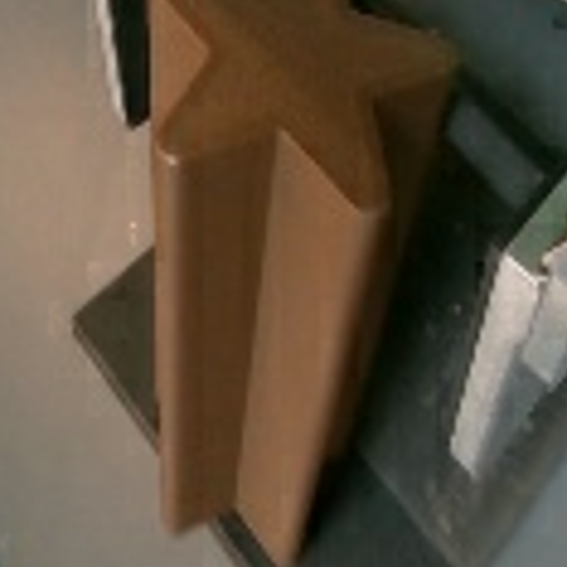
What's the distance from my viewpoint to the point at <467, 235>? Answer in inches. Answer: 7.5
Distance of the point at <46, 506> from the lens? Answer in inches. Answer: 11.2
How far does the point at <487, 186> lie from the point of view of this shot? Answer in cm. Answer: 18.7
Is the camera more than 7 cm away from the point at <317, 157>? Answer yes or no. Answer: yes
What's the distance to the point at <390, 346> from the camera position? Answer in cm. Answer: 20.3
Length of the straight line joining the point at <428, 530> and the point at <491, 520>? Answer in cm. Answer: 1.7
